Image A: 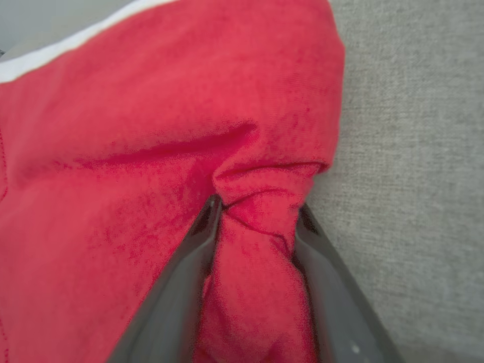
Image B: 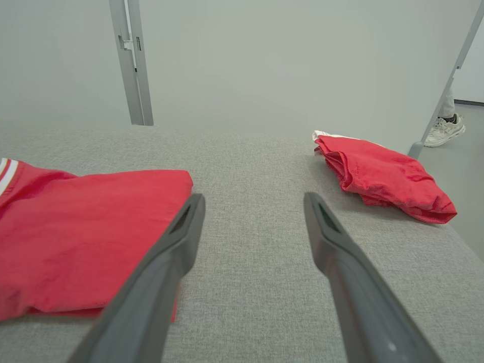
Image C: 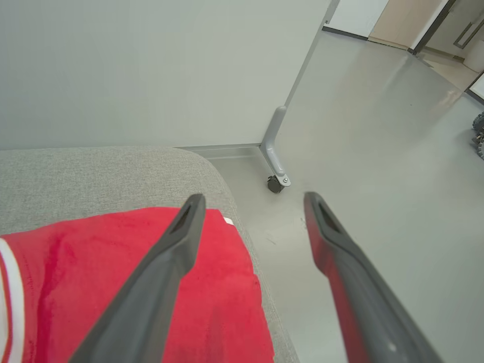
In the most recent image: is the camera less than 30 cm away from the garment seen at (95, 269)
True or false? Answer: true
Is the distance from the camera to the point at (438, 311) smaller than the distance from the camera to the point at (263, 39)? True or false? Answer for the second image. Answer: true
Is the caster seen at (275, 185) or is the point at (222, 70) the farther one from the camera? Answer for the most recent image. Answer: the caster seen at (275, 185)
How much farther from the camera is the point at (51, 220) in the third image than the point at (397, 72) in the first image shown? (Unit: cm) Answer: 15.6 cm
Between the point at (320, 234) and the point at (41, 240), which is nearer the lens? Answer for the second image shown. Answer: the point at (320, 234)
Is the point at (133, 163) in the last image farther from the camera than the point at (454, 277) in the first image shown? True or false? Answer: true
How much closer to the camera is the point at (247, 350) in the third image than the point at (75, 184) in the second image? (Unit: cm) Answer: 5.4 cm
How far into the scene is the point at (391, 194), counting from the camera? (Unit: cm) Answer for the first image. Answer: 8.7 cm
